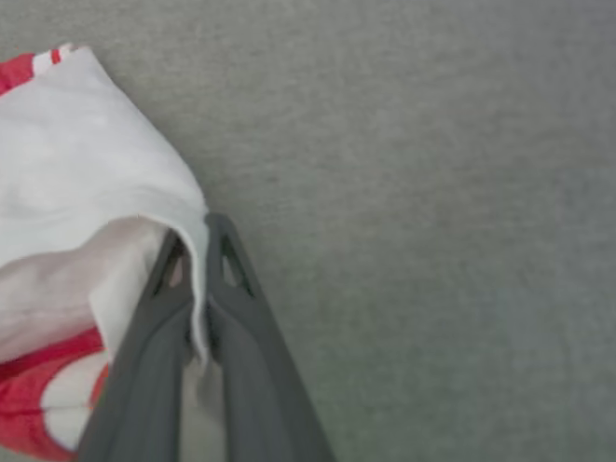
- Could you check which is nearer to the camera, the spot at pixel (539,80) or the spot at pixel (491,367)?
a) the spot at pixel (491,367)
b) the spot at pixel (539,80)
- a
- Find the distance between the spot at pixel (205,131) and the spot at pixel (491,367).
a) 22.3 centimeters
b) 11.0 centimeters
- b
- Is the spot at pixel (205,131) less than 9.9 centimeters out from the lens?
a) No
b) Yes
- a
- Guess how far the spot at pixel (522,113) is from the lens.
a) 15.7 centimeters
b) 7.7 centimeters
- a
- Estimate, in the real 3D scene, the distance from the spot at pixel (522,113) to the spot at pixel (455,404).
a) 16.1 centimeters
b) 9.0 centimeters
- b
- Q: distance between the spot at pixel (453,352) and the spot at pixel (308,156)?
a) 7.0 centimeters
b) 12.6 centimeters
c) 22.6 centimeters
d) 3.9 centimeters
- a
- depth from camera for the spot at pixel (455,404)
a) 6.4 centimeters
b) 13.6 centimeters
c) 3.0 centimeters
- b
